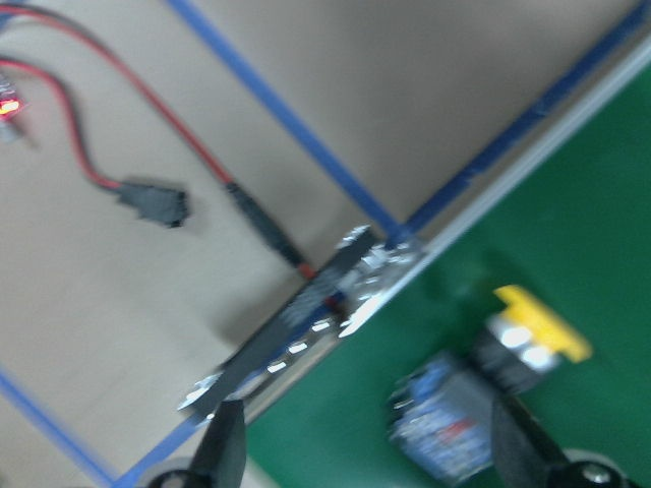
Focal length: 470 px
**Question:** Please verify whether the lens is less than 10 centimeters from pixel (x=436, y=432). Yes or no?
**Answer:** no

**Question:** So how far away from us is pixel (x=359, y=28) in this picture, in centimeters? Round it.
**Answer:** 26 centimeters from the camera.

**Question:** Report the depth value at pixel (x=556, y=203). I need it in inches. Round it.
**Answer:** 8 inches.

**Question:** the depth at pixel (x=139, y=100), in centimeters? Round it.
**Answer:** Roughly 26 centimeters.

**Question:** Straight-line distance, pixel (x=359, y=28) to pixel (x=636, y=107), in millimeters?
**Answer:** About 141 millimeters.

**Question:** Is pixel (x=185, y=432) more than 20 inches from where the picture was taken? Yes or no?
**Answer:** no

